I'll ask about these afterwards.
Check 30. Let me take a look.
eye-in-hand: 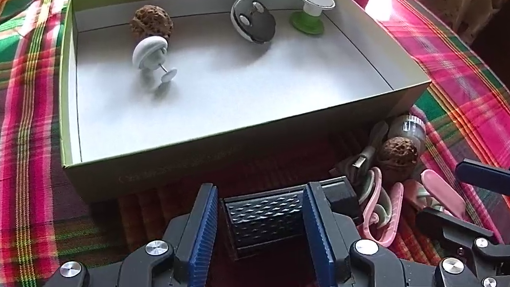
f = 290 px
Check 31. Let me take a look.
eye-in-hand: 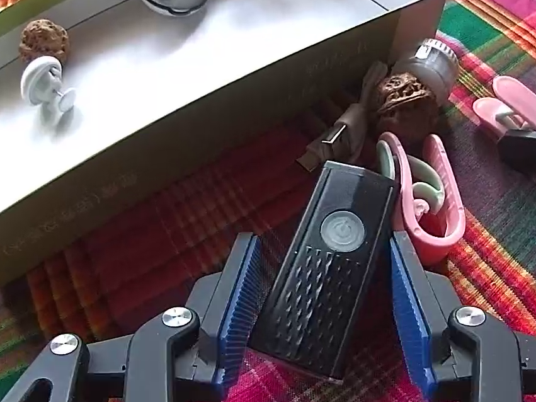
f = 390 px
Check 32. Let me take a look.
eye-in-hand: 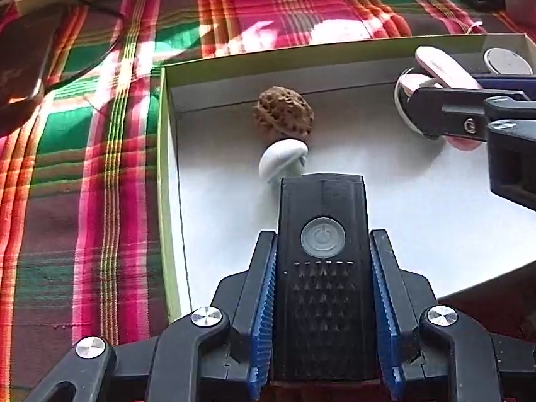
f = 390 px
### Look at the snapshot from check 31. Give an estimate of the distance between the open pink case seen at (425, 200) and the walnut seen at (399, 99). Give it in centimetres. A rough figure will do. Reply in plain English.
approx 4 cm

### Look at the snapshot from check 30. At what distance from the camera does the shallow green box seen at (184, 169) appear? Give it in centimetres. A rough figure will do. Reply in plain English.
The camera is 13 cm from the shallow green box seen at (184, 169).

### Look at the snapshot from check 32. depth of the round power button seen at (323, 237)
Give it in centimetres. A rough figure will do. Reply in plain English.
Depth: 11 cm.

